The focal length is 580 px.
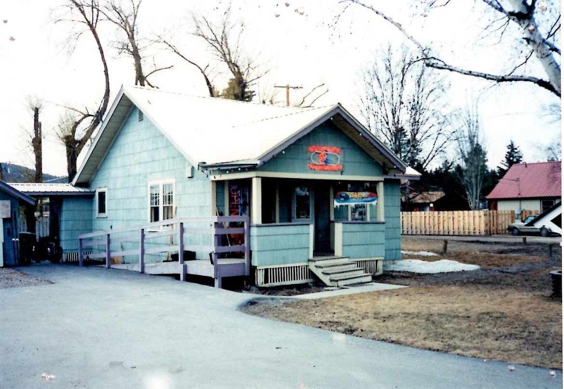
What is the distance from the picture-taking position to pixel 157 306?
971cm

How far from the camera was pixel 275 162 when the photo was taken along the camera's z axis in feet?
42.8

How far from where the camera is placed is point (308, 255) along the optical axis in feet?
44.0

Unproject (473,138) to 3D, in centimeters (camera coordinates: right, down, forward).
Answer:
(1521, -444, 4581)

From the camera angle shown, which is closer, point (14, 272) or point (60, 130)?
point (14, 272)

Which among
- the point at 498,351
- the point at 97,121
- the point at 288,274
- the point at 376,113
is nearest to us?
the point at 498,351

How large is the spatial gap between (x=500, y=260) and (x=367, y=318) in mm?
11925

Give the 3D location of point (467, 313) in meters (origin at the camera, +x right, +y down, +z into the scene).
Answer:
(3.02, 1.94, 9.38)

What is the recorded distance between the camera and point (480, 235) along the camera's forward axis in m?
37.4

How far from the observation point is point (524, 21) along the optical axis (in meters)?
7.46

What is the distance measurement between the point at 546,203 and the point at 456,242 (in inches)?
650

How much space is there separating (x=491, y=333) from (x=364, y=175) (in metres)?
7.44

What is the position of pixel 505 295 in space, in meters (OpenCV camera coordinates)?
(4.44, 2.01, 11.45)

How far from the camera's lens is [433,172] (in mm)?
54312

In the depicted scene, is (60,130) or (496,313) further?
(60,130)

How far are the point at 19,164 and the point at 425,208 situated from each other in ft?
125

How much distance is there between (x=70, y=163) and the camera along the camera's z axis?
102ft

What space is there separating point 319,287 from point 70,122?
24751 millimetres

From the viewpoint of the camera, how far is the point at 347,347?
23.2 feet

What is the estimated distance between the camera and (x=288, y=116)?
48.1 ft

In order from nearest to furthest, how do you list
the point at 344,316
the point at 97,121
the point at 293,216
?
the point at 344,316 < the point at 293,216 < the point at 97,121

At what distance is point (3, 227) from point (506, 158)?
5352 cm

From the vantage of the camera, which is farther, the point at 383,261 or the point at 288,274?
the point at 383,261
